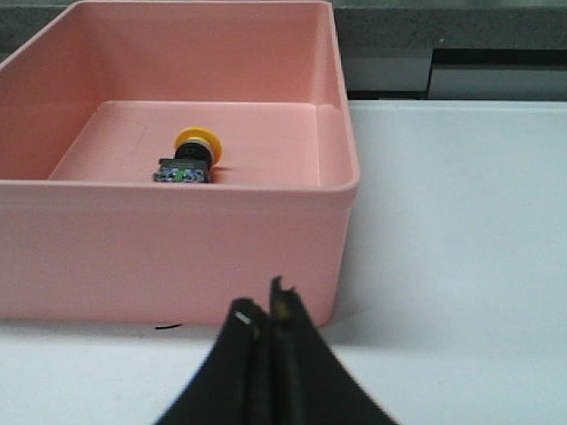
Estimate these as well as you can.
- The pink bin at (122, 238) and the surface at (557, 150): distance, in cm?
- I get 38.5 centimeters.
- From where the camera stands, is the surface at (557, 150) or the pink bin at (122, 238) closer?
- The pink bin at (122, 238) is closer.
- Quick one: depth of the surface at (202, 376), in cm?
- The camera is 8.4 centimeters from the surface at (202, 376).
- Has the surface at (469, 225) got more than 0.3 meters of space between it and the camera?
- Yep.
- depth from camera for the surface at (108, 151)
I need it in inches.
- 19.2 inches, roughly.
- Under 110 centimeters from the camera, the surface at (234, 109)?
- Yep.
